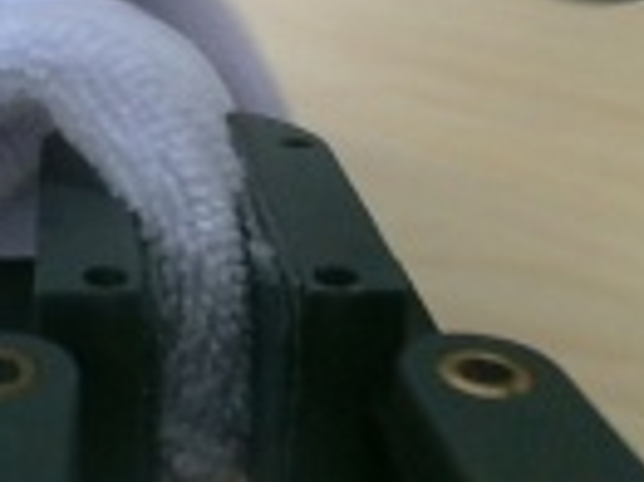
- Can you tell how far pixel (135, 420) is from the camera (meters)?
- I'd estimate 0.08 m.
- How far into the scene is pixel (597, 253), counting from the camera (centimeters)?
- 30 cm, roughly.
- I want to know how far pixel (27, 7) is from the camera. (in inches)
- Looks like 4 in.
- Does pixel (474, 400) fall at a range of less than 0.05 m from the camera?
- no
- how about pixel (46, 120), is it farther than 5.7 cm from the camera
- yes
